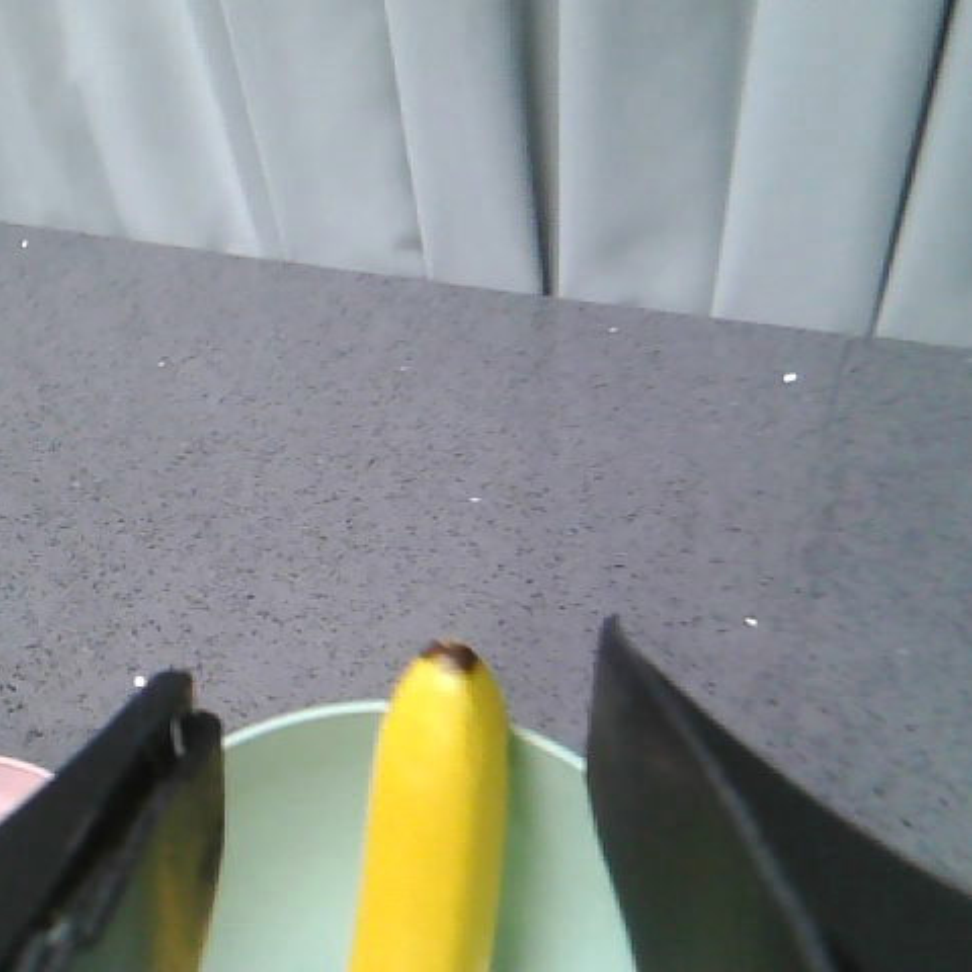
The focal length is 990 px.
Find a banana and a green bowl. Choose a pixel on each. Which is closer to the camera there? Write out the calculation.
Banana: pixel (436, 815), depth: about 19.5 cm
Green bowl: pixel (296, 770), depth: about 31.8 cm
Comparison: 19.5 < 31.8
Closer to the camera: banana
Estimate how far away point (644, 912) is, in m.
0.10
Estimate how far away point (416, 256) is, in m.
0.69
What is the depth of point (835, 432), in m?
0.53
